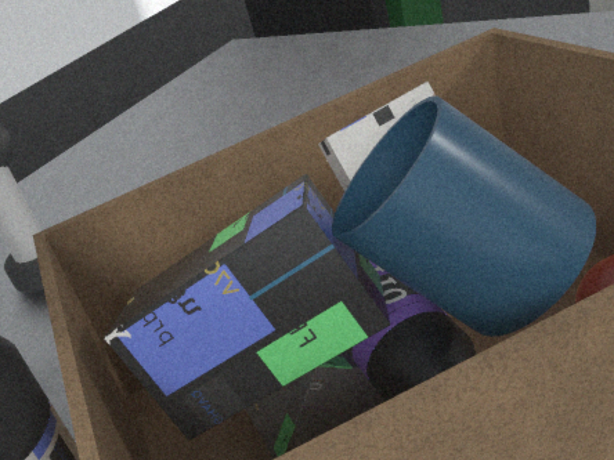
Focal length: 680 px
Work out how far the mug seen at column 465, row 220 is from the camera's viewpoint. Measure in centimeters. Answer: 31.3
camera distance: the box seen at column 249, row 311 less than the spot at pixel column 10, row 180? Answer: Yes.
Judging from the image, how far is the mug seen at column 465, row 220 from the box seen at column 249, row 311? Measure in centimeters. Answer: 11.4
